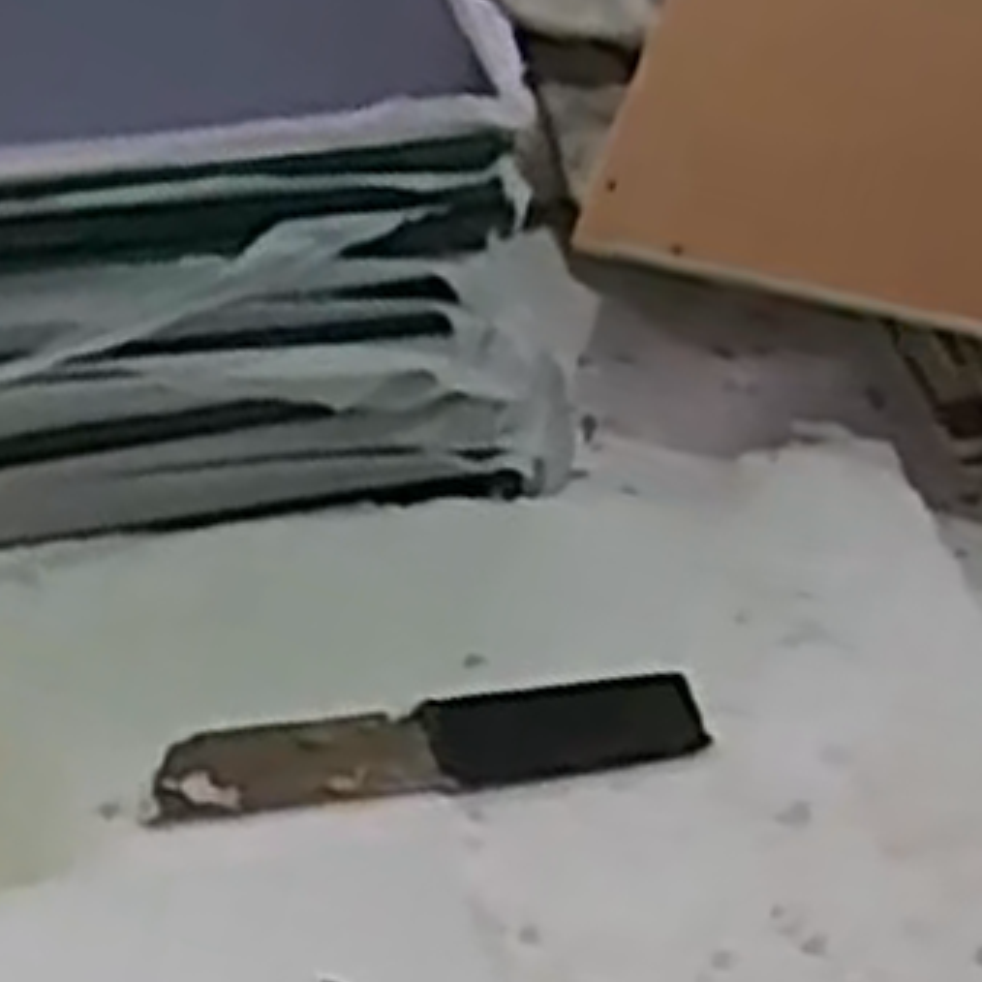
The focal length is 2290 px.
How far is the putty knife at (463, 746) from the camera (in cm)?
41.6
